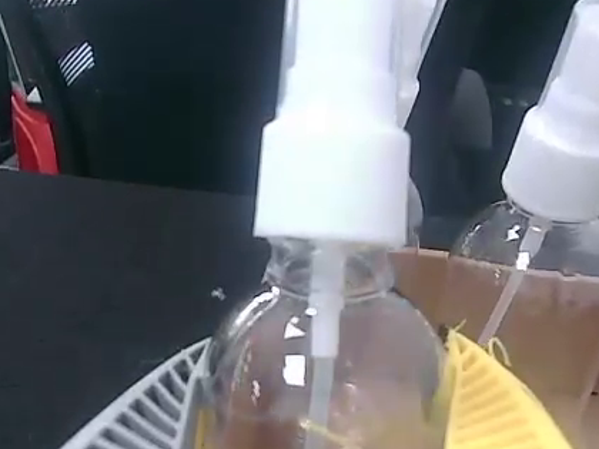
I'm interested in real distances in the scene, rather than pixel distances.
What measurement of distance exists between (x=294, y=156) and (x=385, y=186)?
15 millimetres

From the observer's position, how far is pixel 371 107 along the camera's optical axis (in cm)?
10.2

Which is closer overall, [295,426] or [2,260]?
[295,426]

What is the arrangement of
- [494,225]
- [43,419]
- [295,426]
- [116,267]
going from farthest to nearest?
[116,267] → [43,419] → [494,225] → [295,426]

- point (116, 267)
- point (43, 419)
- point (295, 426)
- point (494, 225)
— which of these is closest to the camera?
point (295, 426)

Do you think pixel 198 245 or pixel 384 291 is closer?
pixel 384 291

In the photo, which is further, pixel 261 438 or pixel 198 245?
pixel 198 245

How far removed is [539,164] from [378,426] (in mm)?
69

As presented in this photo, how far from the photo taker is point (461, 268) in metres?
0.16

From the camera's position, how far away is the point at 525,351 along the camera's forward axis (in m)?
0.16

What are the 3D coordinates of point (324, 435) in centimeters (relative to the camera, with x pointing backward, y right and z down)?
(-10.2, 0.4, 3.3)

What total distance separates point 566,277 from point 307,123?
0.08 meters

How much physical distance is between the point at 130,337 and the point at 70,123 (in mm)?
515

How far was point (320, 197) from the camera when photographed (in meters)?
0.10

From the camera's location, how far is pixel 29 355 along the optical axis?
257 mm

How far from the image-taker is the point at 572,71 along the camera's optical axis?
0.13m

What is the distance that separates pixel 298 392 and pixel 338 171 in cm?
3.6

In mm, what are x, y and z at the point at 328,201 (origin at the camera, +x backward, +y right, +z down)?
(-99, 4, -3)

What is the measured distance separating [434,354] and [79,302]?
21.3 cm

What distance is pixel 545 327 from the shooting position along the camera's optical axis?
15.8 cm

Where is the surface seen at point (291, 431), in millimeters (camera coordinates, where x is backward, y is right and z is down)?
(-103, -1, 33)

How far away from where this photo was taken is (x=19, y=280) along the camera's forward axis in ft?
0.98

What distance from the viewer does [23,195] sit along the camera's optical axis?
1.189 ft
